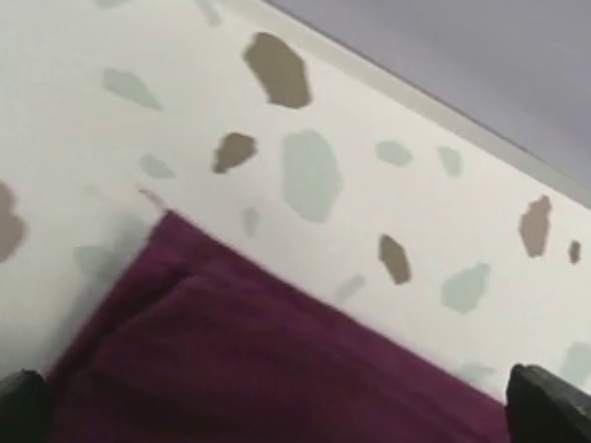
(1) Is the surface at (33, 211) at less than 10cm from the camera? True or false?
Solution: False
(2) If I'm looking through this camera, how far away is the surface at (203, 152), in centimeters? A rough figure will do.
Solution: 18
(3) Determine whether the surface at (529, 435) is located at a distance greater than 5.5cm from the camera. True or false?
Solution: True
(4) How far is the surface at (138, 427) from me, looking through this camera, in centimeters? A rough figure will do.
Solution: 16
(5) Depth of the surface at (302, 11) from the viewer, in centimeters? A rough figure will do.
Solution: 20
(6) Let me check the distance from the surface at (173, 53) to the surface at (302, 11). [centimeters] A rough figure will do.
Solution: 4
